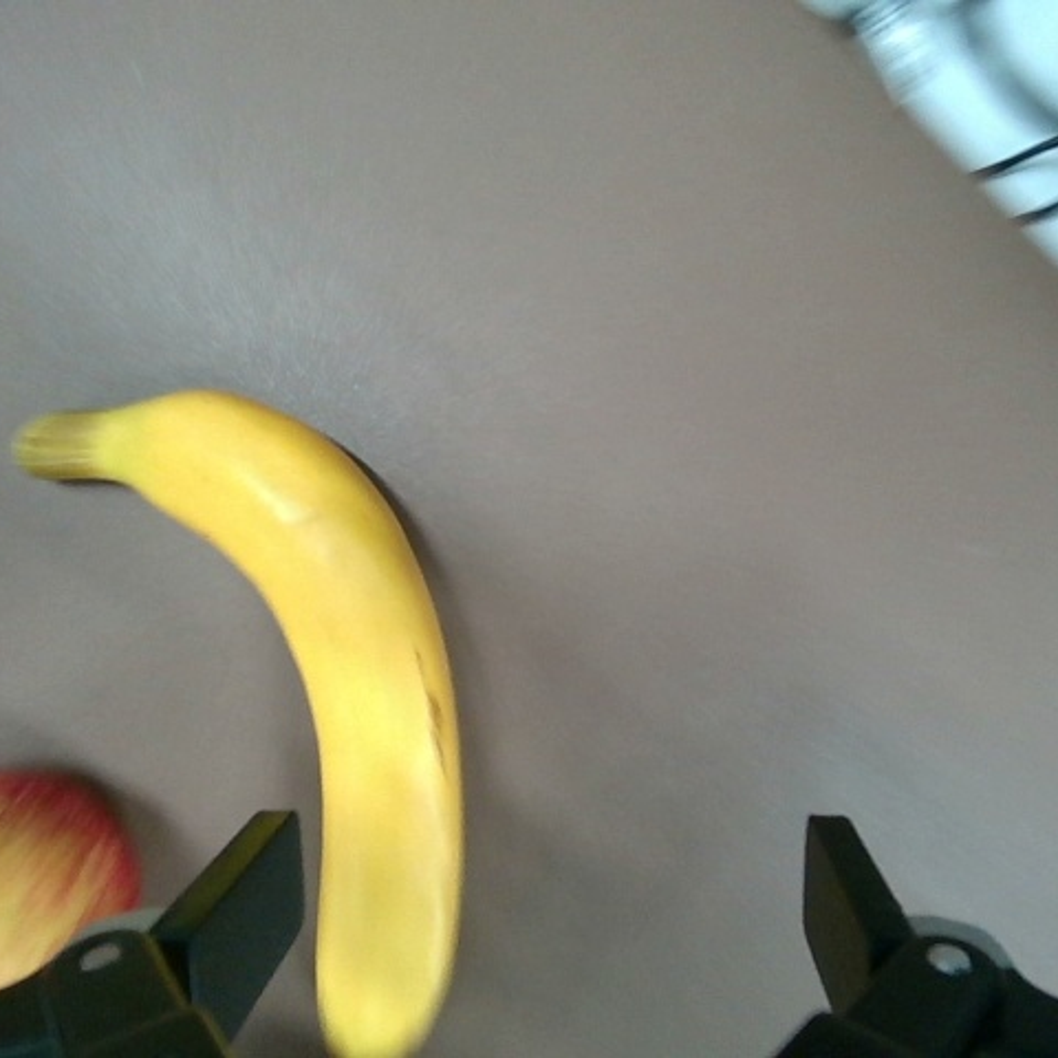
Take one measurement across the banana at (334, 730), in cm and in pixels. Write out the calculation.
Physical size ≈ 16.1 cm
Edges: (157, 397), (453, 954)
Apparent size = √((453 - 157)² + (954 - 397)²) = 631 px
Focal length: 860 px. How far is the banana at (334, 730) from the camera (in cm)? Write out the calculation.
Distance = focal length × physical size / apparent size = 860 × 16.1 / 631 = 21.9 cm
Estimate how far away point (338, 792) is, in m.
0.207
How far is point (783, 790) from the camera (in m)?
0.262
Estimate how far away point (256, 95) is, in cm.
22.8
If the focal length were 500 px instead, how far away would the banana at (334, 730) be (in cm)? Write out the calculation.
Distance = focal length × physical size / apparent size = 500 × 16.1 / 631 = 12.8 cm
